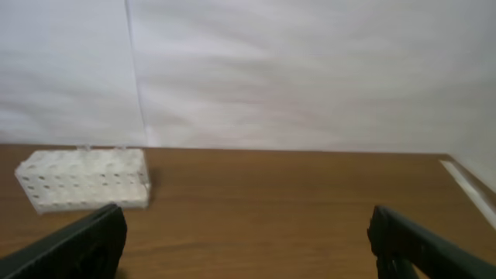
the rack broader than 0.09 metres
Yes

